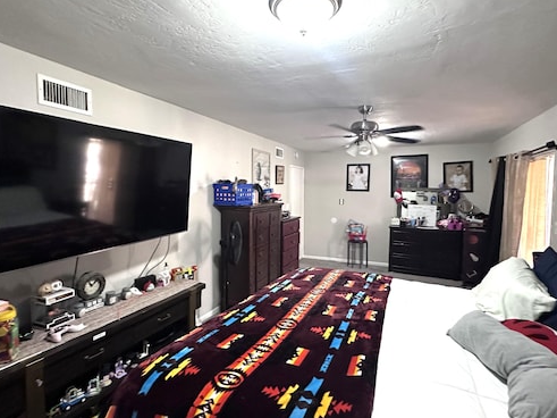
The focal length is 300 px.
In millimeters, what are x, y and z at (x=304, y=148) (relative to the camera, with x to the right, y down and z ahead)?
(531, -1212, 5977)

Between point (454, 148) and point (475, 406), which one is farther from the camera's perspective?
point (454, 148)

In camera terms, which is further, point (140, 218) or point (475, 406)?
point (140, 218)

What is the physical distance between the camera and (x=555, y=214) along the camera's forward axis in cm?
282

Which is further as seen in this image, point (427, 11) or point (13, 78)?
point (13, 78)

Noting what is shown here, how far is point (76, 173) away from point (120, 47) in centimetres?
81

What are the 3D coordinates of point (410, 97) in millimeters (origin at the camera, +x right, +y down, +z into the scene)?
(1184, -1001, 2654)

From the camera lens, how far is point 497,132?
4.19 m

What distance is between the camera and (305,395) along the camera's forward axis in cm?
124

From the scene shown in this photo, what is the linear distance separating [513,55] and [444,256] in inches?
153

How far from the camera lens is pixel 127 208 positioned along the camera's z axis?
2260 millimetres

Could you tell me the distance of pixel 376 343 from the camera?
1.67m

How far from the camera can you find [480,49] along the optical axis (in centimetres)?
174

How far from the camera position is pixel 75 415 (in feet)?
5.86

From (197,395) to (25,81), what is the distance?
83.7 inches

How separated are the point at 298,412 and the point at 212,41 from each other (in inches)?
73.8

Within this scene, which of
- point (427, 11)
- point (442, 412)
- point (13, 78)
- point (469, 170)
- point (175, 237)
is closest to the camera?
point (442, 412)

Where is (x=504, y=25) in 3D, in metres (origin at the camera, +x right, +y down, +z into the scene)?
(1.14, -0.92, 1.48)

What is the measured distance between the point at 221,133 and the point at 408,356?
10.5ft

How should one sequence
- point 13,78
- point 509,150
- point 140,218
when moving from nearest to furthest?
1. point 13,78
2. point 140,218
3. point 509,150

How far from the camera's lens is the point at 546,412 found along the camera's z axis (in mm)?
999

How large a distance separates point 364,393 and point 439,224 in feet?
15.1

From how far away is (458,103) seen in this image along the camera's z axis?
2847 mm
